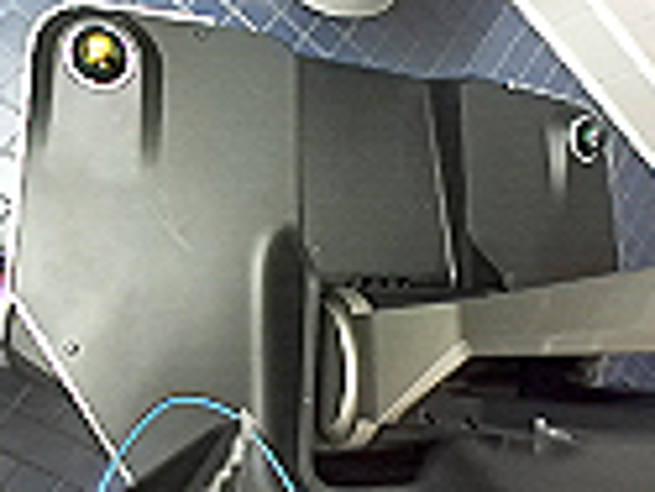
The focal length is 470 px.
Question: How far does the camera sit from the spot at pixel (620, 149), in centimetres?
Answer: 101.2 centimetres

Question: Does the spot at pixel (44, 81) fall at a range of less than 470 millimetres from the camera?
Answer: Yes

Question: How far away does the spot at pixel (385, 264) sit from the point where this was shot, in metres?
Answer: 0.490 metres

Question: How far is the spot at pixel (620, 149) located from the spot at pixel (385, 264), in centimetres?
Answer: 79.0 centimetres

